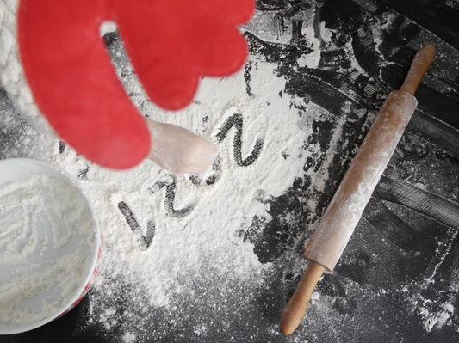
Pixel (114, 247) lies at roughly 37.9 inches from the camera.
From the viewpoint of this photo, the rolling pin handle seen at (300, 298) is 35.8 inches away.
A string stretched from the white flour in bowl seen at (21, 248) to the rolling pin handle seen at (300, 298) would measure 14.4 inches.
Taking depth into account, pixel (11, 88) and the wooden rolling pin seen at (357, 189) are 19.1 inches apart.
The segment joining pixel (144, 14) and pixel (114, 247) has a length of 13.1 inches.
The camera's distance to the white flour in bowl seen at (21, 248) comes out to 36.3 inches.
